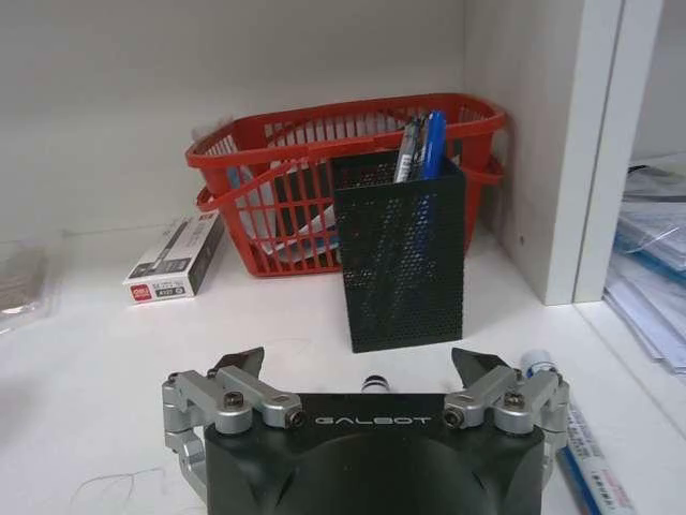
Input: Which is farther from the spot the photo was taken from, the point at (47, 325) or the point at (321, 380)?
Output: point at (47, 325)
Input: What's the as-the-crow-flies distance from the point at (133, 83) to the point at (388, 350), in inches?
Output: 15.6
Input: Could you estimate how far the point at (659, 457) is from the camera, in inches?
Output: 7.4
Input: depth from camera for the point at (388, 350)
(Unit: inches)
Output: 10.7
